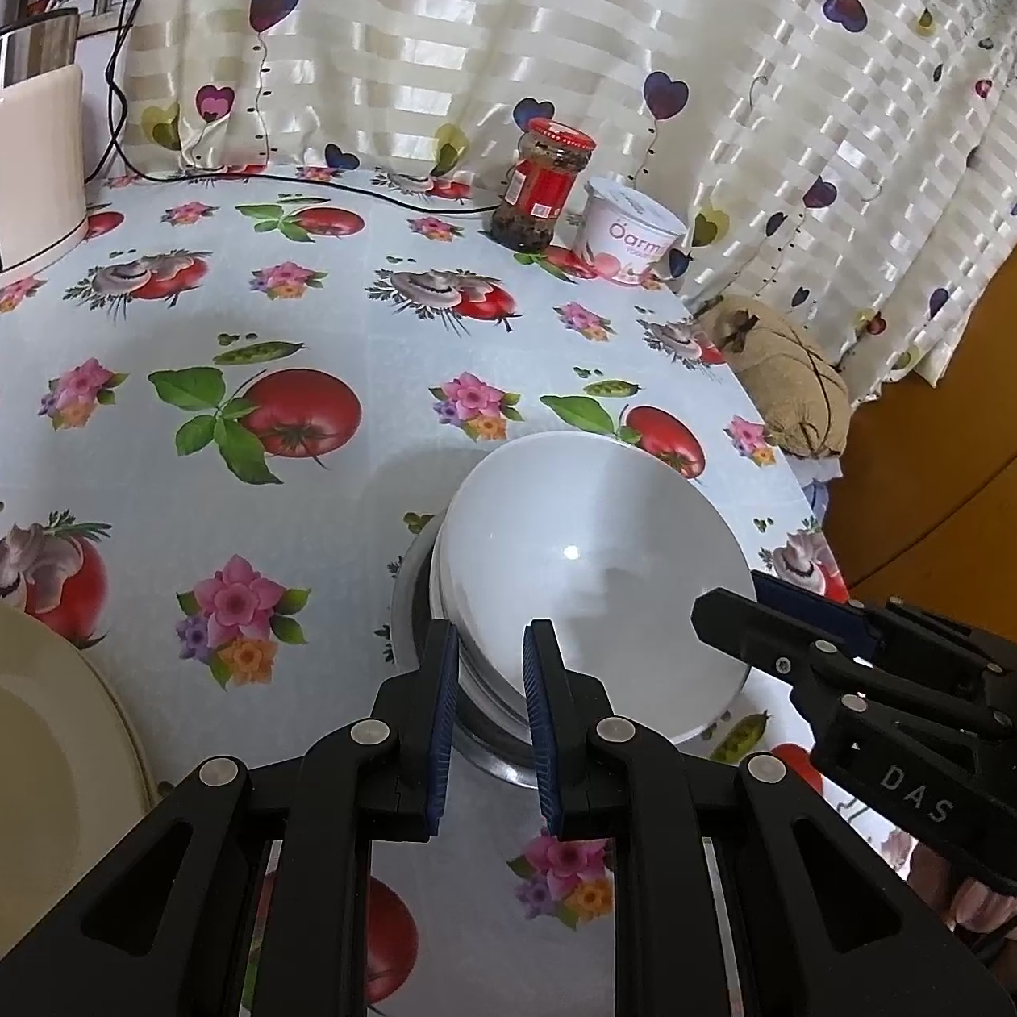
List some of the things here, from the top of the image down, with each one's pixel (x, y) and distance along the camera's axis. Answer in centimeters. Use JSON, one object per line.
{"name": "glass jar", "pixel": [552, 154], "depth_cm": 35.7}
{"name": "white yogurt tub", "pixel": [624, 231], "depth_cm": 42.0}
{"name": "brown cloth sack", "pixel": [802, 402], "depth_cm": 57.1}
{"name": "white bowl", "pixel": [595, 536], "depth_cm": 18.8}

